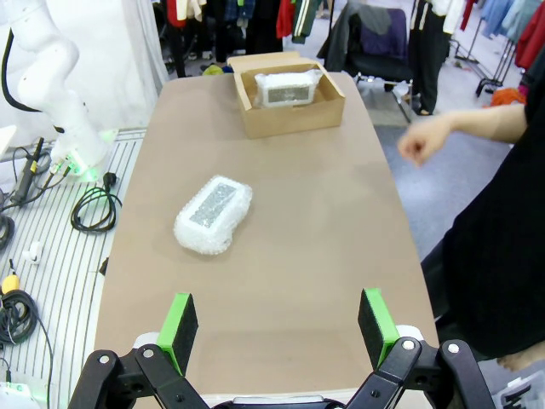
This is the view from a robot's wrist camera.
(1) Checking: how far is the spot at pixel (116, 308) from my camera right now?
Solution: 1.6 ft
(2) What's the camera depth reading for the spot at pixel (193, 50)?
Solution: 8.5 ft
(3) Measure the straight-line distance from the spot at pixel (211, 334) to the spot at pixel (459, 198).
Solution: 6.2 ft
